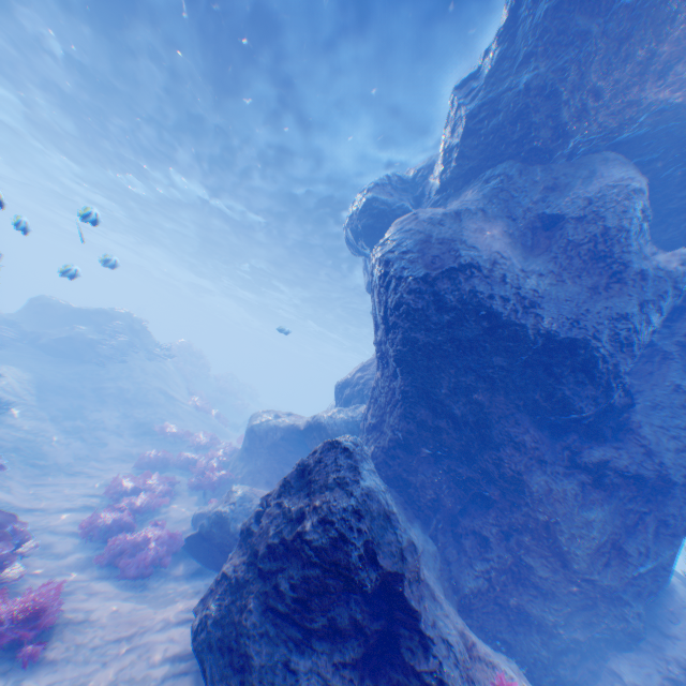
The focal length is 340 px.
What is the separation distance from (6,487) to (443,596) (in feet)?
40.1

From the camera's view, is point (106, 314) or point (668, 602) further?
point (106, 314)

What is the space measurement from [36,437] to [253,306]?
3635 cm

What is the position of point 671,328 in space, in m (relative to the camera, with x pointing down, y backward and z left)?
(-0.29, -6.86, -6.57)

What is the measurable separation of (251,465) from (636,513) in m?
11.2

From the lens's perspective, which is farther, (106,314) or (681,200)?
(106,314)

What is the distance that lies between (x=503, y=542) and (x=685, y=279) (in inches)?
233

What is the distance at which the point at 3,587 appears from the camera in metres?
5.48

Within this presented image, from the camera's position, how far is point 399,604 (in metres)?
4.36

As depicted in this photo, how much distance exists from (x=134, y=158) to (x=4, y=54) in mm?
5795

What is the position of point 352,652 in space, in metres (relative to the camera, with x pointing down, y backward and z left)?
(3.86, -4.28, -0.11)

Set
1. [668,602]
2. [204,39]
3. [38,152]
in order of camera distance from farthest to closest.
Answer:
[38,152] > [204,39] > [668,602]

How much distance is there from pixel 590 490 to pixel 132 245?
157ft

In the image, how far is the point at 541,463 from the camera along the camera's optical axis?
6.34 m

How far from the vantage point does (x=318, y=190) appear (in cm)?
1573

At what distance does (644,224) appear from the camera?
631 cm

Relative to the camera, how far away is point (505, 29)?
6461 millimetres

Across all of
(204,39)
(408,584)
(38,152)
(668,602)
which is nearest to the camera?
(408,584)

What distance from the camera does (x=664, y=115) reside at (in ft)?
19.2

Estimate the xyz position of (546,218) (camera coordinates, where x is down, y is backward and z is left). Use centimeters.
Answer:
(-245, -672, -398)

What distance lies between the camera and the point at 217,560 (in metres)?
8.16

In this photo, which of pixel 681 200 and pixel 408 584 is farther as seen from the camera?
pixel 681 200

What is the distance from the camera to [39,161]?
25.8 m
